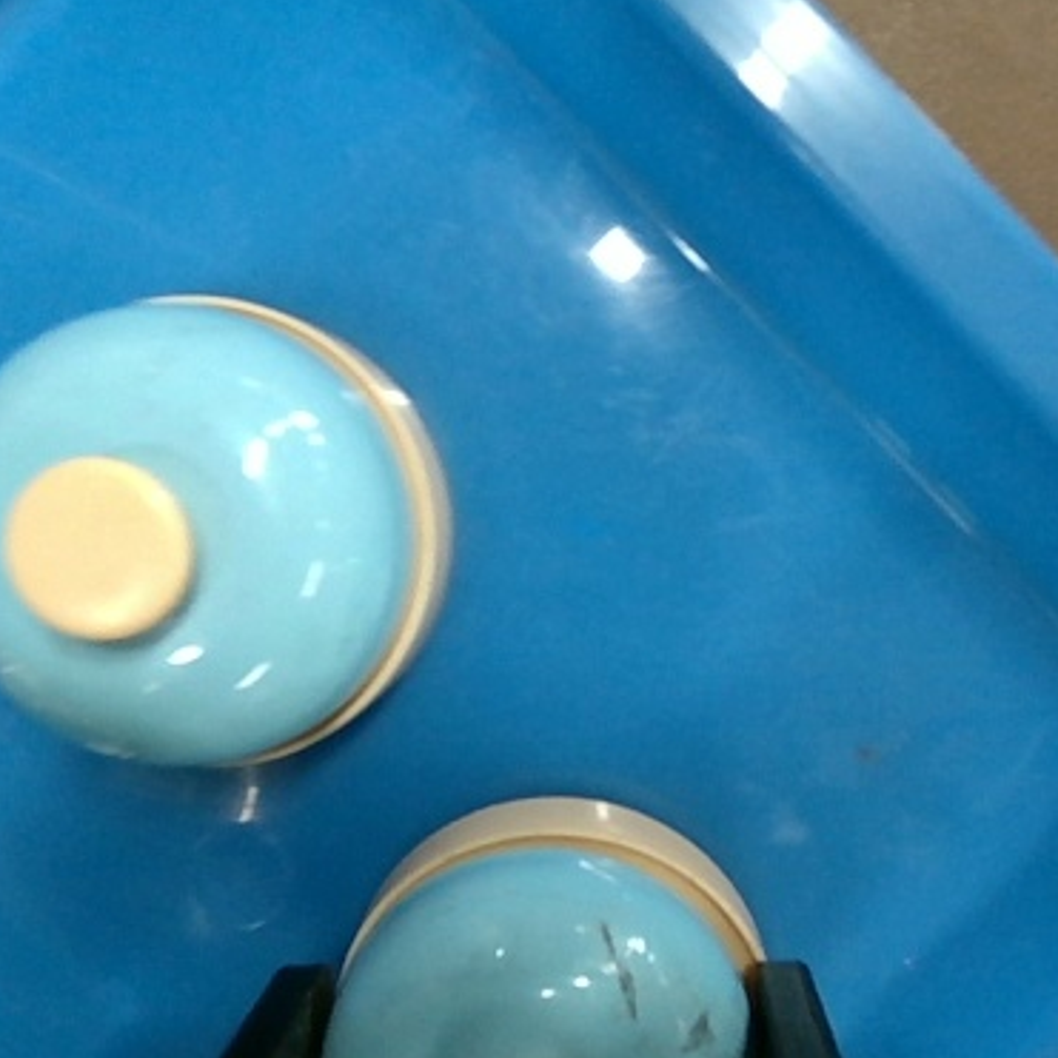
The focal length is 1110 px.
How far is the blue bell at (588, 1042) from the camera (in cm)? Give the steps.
Real size ≈ 5.1 cm
Endpoints: (326, 1042), (748, 1042)
Size in pixels = 748 - 326 = 422 px
Distance = focal length × real size / size in pixels = 1110 × 5.1 / 422 = 13.4 cm
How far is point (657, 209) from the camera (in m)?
0.156
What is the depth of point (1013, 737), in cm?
16.4
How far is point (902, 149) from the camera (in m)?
0.127
